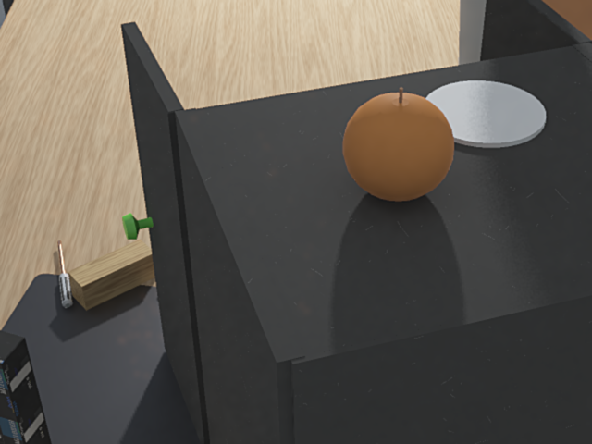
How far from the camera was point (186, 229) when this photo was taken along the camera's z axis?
846 mm

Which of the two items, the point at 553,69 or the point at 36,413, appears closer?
the point at 553,69

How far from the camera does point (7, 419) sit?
3.042 feet

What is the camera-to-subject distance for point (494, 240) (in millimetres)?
638

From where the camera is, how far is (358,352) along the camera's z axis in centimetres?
56.2

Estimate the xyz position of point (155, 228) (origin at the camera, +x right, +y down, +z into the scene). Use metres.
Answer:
(-0.140, 0.006, 0.989)

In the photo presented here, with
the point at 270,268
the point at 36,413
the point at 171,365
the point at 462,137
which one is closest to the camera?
the point at 270,268

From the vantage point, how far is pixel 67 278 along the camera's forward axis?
1.242m

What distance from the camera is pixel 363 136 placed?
0.638 meters

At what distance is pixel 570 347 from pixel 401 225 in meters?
0.132

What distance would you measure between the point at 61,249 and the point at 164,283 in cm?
32.0

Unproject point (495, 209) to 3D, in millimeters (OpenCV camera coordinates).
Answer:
(134, -8, 664)

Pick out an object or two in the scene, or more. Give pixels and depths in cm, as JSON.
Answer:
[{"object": "screwdriver", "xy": [64, 281], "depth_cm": 123.5}]

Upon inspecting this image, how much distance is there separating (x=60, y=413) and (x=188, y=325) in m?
0.242

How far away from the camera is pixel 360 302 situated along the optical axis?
0.591 metres

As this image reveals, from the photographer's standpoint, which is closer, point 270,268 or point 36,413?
point 270,268

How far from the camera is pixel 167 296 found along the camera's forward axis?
3.348ft

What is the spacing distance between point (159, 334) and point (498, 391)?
2.052ft
